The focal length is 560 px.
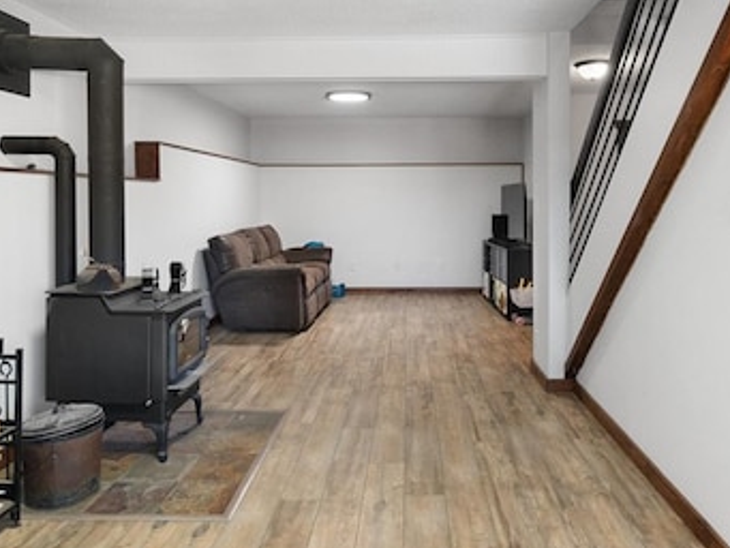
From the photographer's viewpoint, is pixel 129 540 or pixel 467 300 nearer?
pixel 129 540

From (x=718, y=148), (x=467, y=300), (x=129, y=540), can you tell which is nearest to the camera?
(x=718, y=148)

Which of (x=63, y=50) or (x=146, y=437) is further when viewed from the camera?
(x=146, y=437)

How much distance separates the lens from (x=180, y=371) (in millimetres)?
3185

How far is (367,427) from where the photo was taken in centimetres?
344

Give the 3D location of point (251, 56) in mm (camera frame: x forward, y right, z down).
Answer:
(3663, -746, -1463)

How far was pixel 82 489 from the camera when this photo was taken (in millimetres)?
2708

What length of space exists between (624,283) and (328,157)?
5.81 metres

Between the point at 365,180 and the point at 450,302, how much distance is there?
218cm

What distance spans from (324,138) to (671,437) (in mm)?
6515

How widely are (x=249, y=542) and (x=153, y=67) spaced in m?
2.95

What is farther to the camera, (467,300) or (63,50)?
(467,300)

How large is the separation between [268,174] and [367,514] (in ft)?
21.0

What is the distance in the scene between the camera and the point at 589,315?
3289 mm

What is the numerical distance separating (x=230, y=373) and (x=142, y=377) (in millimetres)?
1652

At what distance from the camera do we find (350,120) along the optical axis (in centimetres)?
798

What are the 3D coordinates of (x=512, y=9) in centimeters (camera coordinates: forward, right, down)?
(302, 85, -153)

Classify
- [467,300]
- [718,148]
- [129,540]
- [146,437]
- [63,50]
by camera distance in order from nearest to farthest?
1. [718,148]
2. [129,540]
3. [63,50]
4. [146,437]
5. [467,300]

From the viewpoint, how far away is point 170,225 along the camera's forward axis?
5.18 m

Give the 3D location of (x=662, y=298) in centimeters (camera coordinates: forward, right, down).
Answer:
(245, 134, 10)

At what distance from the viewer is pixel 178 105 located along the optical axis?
5.36m

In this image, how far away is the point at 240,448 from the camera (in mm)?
3207

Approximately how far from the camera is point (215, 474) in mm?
2918
